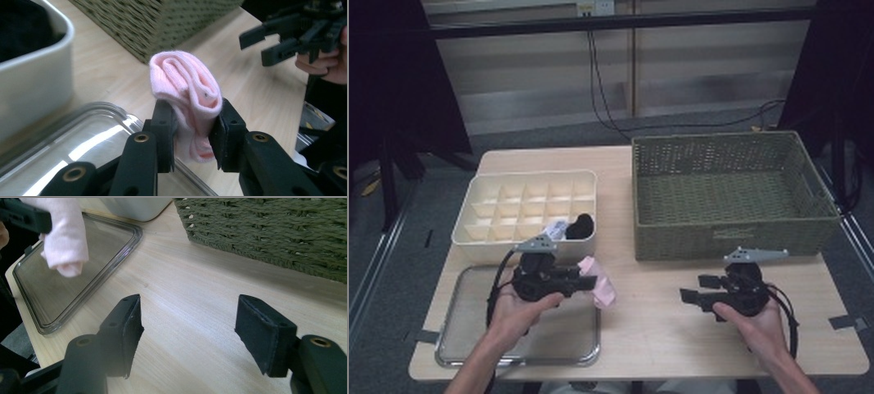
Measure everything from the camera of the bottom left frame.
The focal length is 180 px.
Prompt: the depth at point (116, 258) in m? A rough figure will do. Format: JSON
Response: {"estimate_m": 0.26}

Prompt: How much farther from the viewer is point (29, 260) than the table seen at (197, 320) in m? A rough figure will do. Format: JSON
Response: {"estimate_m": 0.23}

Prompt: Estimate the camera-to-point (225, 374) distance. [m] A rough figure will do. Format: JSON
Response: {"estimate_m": 0.13}

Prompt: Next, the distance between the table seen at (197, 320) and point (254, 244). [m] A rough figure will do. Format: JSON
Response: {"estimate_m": 0.09}

